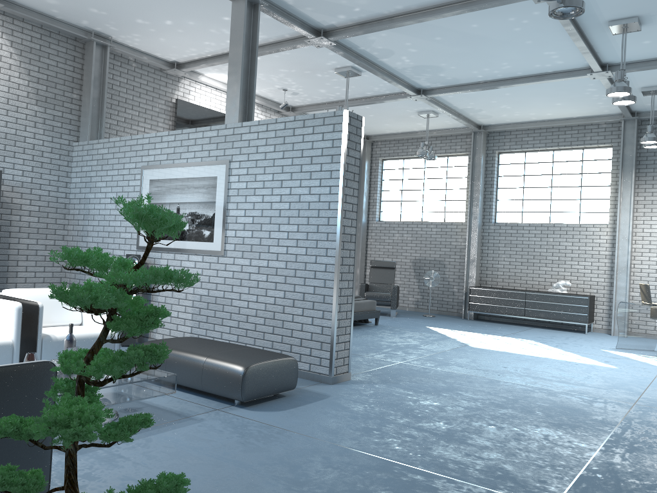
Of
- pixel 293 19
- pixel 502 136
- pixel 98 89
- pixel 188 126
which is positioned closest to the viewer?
pixel 293 19

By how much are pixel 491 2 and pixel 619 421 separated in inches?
166

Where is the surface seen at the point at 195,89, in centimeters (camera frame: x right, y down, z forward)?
(-221, -261, 952)

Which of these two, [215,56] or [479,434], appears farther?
[215,56]

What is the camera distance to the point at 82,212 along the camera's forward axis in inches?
300

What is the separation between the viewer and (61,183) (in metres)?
7.69

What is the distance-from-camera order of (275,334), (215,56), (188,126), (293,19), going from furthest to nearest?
(188,126) → (215,56) → (293,19) → (275,334)

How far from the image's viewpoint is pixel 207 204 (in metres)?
6.19

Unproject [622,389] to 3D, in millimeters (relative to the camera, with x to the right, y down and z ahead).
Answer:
(2931, 1420, 5689)

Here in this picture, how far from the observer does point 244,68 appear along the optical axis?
6.19 metres

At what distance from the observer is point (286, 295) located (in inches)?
217

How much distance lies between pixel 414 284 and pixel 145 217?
11.3 m

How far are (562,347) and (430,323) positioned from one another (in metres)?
2.69

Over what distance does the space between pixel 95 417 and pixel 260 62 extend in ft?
25.6

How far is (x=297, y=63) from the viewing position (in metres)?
8.54

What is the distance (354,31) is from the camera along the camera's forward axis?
6937 mm

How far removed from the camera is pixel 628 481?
10.5ft

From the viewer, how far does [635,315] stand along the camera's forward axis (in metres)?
8.61

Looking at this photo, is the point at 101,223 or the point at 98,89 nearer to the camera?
the point at 101,223

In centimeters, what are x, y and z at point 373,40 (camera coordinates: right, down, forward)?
(59, -270, 746)

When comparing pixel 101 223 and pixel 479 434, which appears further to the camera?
pixel 101 223

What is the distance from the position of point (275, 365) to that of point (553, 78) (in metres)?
6.27

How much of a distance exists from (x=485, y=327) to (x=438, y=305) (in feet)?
7.13
